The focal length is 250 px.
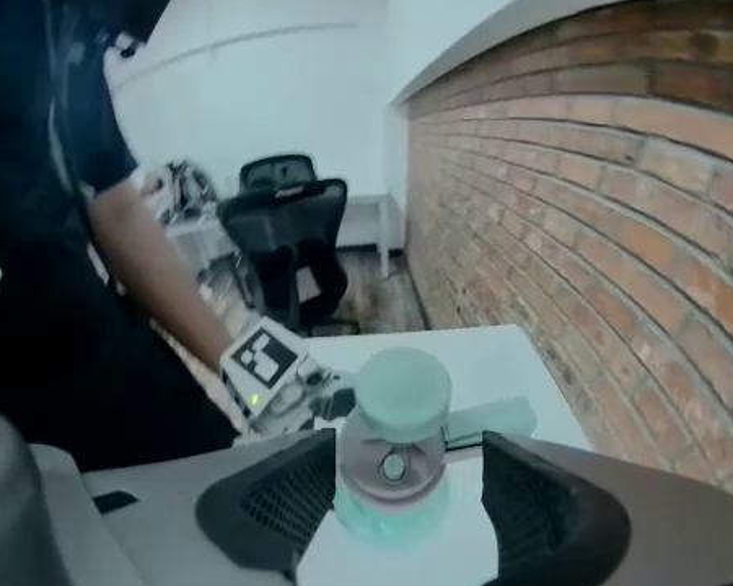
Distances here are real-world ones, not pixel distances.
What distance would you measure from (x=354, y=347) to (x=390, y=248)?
6.528 feet

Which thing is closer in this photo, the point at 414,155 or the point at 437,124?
the point at 437,124

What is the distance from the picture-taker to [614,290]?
10.70 inches

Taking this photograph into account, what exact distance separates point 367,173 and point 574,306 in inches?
80.58

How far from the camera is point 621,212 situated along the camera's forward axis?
9.86 inches

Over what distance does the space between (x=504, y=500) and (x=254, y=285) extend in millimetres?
1195

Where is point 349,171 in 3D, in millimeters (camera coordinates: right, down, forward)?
(-166, -1051, 2059)

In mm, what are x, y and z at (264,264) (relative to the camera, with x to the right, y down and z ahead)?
(-431, -123, 1029)

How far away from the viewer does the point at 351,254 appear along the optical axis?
2481mm

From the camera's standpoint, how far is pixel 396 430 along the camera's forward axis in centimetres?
8.2

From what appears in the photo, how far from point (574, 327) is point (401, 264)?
192.9 centimetres

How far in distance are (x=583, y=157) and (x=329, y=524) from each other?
71.5 centimetres

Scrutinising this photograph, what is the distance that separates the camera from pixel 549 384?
397 millimetres

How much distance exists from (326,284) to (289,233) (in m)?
0.310

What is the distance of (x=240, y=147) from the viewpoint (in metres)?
1.903

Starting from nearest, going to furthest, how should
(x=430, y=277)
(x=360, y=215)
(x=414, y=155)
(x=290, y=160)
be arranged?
1. (x=290, y=160)
2. (x=430, y=277)
3. (x=414, y=155)
4. (x=360, y=215)

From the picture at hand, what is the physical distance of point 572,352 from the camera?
363mm

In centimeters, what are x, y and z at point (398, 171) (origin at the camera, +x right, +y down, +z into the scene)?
(25.2, -106.0, 203.4)

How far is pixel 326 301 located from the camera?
121.3 centimetres

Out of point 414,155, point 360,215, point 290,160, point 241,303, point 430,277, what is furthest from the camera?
point 360,215

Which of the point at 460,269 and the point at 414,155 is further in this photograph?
the point at 414,155

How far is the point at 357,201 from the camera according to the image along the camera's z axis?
1.761 m

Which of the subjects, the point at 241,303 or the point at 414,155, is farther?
the point at 241,303
